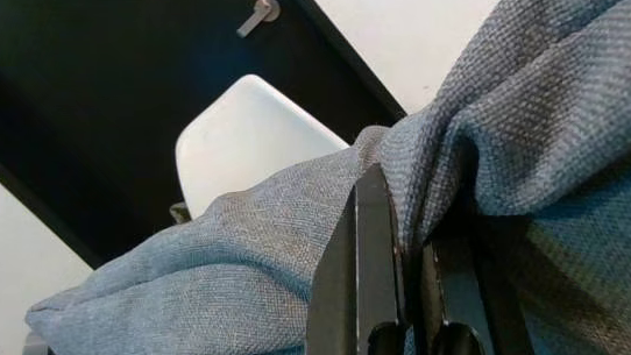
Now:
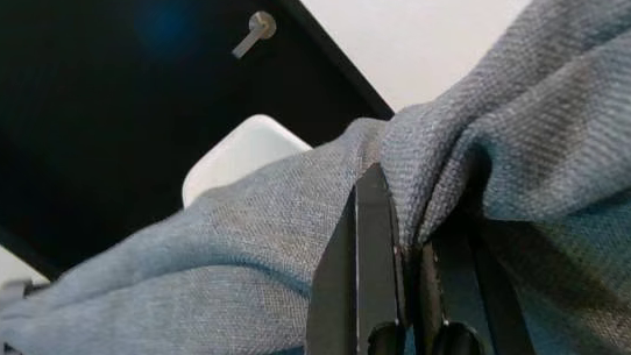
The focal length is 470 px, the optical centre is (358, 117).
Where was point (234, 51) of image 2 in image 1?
[239, 30]
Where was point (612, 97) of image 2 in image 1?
moved
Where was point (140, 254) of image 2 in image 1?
moved
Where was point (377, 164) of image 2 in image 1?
on the gripper
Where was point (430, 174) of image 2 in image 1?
moved
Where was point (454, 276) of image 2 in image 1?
on the gripper
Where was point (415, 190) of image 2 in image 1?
moved
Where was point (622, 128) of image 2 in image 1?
moved
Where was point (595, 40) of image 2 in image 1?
moved
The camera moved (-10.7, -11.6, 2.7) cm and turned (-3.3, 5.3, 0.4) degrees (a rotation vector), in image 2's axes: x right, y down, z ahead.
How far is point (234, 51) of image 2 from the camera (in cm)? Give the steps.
Same point in image 1: (239, 30)
Lens distortion: small
Corrected for the turn = (239, 30) rotated by (3.3, -5.3, -0.4) degrees = (189, 0)
Disparity in y = 0 - 51 = -51 px
Pixels from centre = 0 - 117 = -117 px
Depth = (focal length · move down - pixels from centre · move ahead) / disparity = (470 · (-11.6) - (-117) · 2.7) / (-51) = (-5452 - (-315.9)) / (-51) = -5136.1 / (-51) = 100.7 cm
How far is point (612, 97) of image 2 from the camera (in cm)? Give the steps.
Same point in image 1: it moved, so can't triangulate
Estimated depth ≈ 6.4 cm
